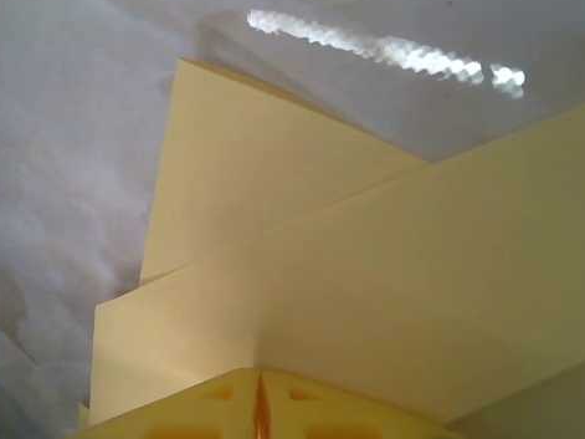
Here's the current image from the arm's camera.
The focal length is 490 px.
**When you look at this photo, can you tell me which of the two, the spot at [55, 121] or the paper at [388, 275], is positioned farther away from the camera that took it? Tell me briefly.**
The spot at [55, 121].

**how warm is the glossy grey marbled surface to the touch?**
Can't tell its temperature from a photo.

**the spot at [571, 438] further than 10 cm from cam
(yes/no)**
No

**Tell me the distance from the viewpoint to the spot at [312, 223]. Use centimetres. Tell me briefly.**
About 7.6 cm from the camera.

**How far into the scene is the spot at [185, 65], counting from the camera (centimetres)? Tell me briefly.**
It's about 8.0 cm away.

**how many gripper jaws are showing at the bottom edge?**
Two jaws

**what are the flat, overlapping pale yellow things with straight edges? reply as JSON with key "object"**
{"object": "sheets of paper"}

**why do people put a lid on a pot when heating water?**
The lid keeps heat and steam in, so the water boils sooner.

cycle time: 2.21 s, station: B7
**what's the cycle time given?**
The cycle time is 2.21 s.

